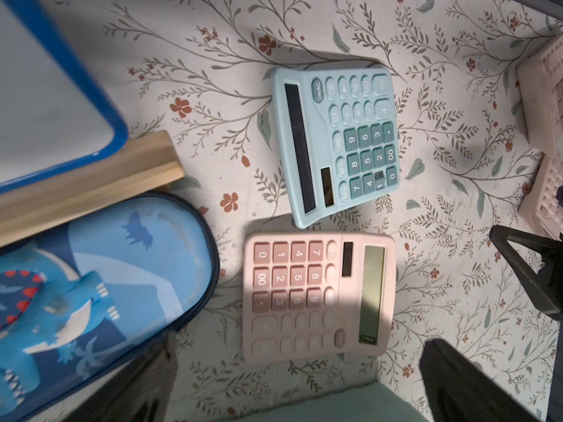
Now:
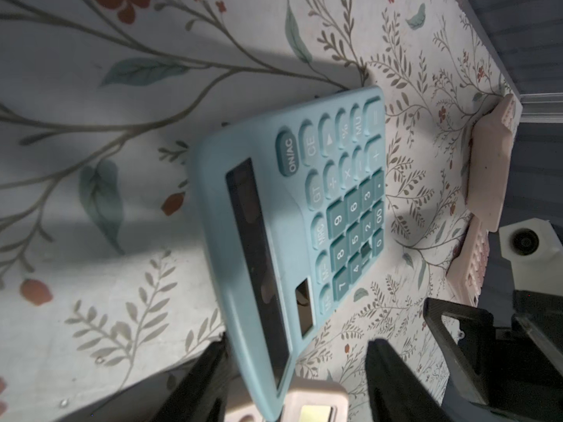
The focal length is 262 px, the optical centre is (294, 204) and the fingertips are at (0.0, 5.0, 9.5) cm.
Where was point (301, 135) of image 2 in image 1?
[326, 83]
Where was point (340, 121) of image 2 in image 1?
[352, 81]
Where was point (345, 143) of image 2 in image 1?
[357, 95]
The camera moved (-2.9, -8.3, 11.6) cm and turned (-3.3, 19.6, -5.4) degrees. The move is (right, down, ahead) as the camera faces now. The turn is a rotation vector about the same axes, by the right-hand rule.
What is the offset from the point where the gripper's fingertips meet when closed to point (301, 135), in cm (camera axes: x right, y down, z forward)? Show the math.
Same point in image 1: (326, 83)
Lens distortion: small, but non-square pixels can throw off triangulation
Depth by eye ~ 10.0 cm
Right of the camera = (x - centre x) * depth / focal length = (301 - 294) * 10.0 / 262 = 0.3 cm
Down from the camera = (y - centre y) * depth / focal length = (135 - 204) * 10.0 / 262 = -2.6 cm
From the fingertips = (right, down, depth) - fingertips = (0.3, -2.6, 10.0) - (0.0, 5.0, 9.5) = (0.3, -7.6, 0.5) cm
Is that point where the fingertips would close? no
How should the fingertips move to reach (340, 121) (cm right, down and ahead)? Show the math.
Same point in image 1: (352, 81)
Lens distortion: small, but non-square pixels can throw off triangulation
Depth by eye ~ 11.9 cm
Right of the camera ~ 2.1 cm
Down from the camera ~ -3.6 cm
From the fingertips = (right, down, depth) - fingertips = (2.1, -3.6, 11.9) - (0.0, 5.0, 9.5) = (2.1, -8.6, 2.4) cm
Is that point where the fingertips would close? no
